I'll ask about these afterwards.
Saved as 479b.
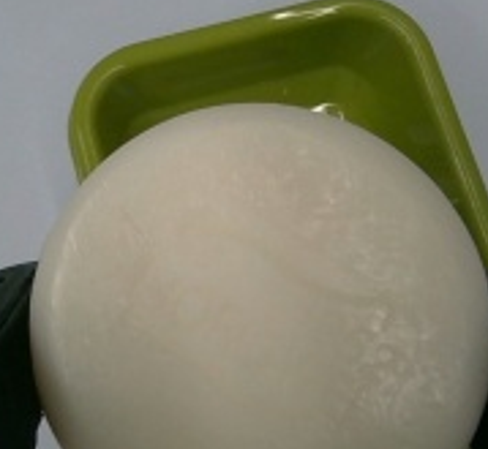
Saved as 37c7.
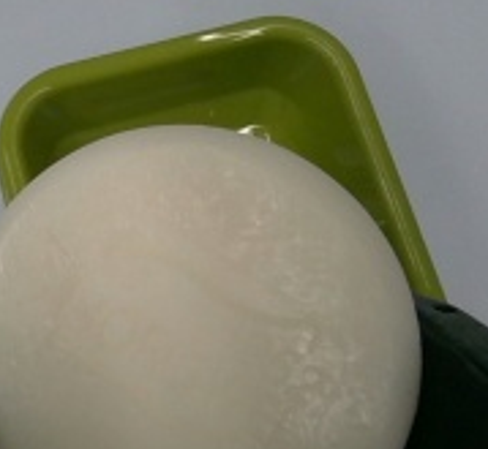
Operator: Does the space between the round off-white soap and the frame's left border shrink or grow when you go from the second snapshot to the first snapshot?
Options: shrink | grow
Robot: grow
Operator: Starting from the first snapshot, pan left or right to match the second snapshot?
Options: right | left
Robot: right
